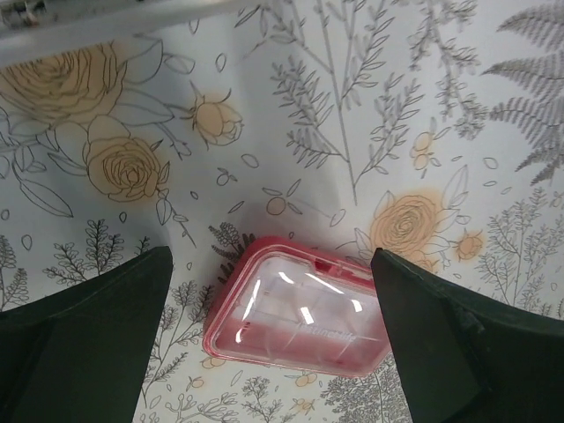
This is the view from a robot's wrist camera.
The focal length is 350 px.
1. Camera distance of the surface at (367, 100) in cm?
14.7 centimeters
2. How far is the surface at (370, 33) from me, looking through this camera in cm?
13.4 centimeters
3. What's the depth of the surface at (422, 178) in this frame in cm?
17.6 centimeters
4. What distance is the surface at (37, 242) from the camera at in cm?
13.6 centimeters
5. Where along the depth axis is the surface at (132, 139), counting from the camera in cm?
12.8 centimeters
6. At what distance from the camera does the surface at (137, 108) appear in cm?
12.4 centimeters
